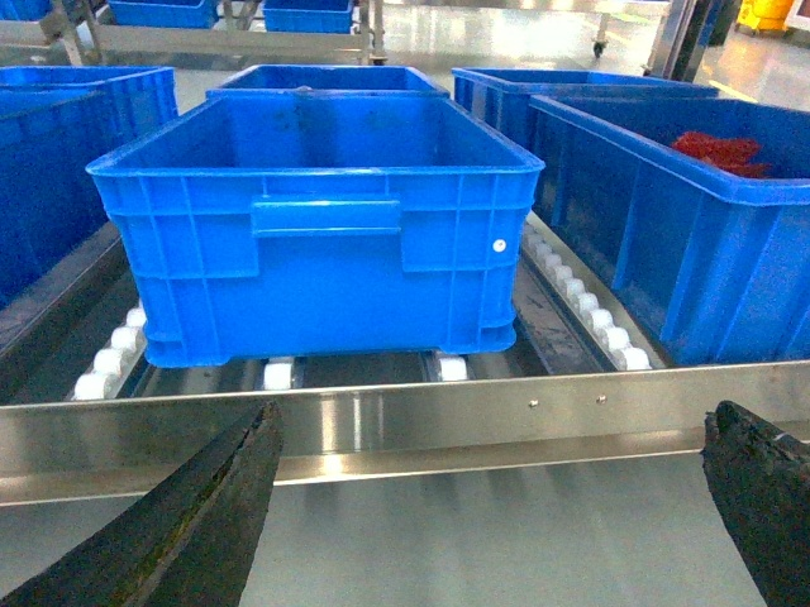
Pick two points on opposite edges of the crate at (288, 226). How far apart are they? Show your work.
Real span ≈ 29.1 cm
Endpoints: (122, 235), (525, 215)
Apparent span = sqrt((525 - 122)^2 + (235 - 215)^2) = 403 px
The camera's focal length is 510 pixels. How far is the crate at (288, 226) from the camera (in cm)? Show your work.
Distance = focal length * real span / apparent span = 510 * 29.1 / 403 = 36.8 cm
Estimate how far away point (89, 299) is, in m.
0.52
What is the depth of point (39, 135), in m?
0.54
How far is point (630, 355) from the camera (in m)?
0.45
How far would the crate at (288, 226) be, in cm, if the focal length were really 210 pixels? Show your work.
Distance = focal length * real span / apparent span = 210 * 29.1 / 403 = 15.2 cm
